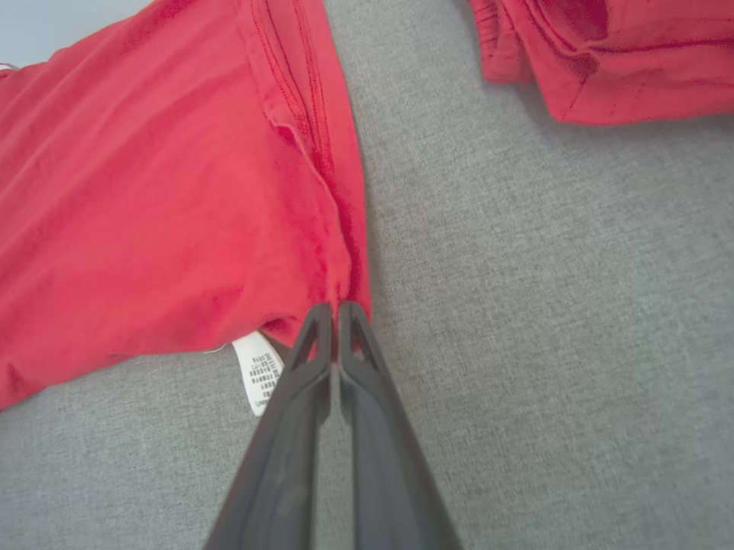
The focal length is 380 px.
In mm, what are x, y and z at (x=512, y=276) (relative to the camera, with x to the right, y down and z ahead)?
(54, 1, 141)

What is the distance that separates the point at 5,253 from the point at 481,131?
0.250 meters

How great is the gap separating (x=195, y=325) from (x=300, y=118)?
109 millimetres

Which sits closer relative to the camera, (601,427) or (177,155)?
(601,427)

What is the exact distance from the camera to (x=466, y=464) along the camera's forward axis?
0.125 metres

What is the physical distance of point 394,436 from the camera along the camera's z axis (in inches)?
2.55

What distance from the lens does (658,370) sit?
122 mm

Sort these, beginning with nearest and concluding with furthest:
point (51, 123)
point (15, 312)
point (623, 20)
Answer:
point (623, 20)
point (15, 312)
point (51, 123)

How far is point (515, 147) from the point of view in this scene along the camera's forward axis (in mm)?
160

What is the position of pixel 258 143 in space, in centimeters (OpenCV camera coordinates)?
(-5.4, -6.5, 18.8)

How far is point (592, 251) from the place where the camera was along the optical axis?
0.454ft

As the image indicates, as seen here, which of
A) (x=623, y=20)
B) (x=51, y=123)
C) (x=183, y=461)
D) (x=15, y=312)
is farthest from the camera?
(x=51, y=123)

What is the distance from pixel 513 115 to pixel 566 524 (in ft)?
0.511

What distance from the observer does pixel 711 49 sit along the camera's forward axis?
122mm

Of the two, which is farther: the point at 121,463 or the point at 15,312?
the point at 15,312

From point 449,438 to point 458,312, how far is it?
0.045 m

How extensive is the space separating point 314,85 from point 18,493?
0.801 feet

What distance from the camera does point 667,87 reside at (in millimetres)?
128

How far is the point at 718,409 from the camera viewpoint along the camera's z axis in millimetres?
116

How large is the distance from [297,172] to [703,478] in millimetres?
191

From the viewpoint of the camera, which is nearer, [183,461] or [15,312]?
[183,461]

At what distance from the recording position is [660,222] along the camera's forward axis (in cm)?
13.7

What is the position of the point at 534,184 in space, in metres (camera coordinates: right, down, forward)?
(0.065, -0.035, 0.152)
